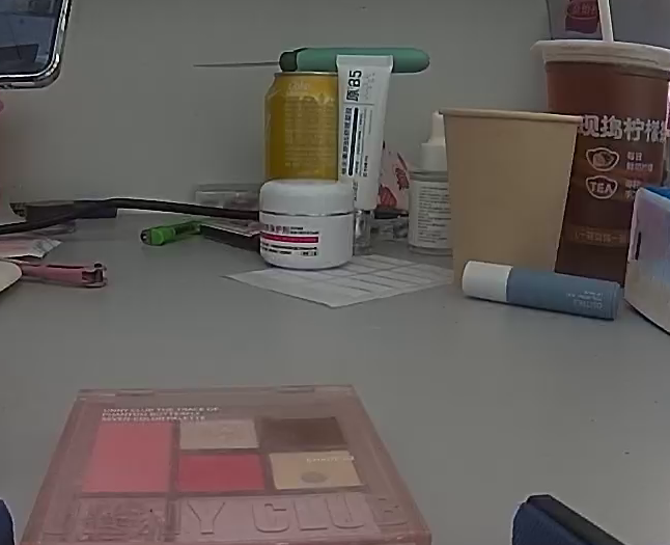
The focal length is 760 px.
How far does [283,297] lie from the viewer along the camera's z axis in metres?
0.376

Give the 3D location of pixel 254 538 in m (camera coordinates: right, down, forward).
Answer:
(-0.015, 0.050, 0.140)

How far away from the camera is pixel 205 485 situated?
16.0 cm

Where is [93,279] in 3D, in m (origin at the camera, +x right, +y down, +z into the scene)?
(-0.124, 0.003, 0.389)

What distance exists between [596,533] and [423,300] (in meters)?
0.259

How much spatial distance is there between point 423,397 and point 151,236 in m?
0.303

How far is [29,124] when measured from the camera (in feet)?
2.036

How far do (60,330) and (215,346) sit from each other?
7.0 cm

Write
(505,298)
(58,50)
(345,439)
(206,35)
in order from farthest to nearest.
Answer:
1. (206,35)
2. (505,298)
3. (58,50)
4. (345,439)

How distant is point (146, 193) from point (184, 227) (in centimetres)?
13.4

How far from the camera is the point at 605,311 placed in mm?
348

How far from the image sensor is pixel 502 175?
15.08 inches

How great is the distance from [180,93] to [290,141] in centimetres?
19.5

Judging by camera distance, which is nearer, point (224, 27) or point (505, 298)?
point (505, 298)

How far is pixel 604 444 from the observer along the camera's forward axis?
0.216m

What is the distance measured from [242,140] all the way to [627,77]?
35.9 centimetres

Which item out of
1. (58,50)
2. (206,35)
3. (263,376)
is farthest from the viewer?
(206,35)

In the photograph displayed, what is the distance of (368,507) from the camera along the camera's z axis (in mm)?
153

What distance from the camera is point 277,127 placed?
502mm

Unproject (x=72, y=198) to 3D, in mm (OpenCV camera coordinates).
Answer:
(-224, -65, 637)

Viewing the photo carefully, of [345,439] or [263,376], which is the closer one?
[345,439]

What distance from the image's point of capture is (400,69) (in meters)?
0.484
